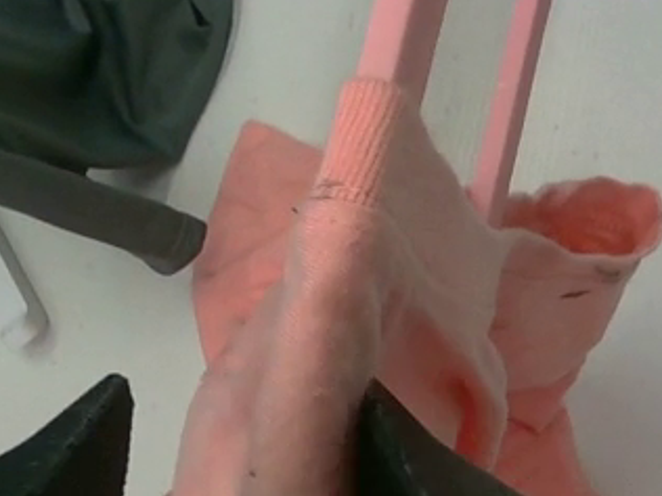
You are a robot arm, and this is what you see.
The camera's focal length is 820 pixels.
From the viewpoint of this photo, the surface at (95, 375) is 565 millimetres away.
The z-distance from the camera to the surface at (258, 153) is 550 millimetres.
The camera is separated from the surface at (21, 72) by 495 millimetres.
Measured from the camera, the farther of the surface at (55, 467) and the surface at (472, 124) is the surface at (472, 124).
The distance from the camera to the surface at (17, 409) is 584 millimetres.
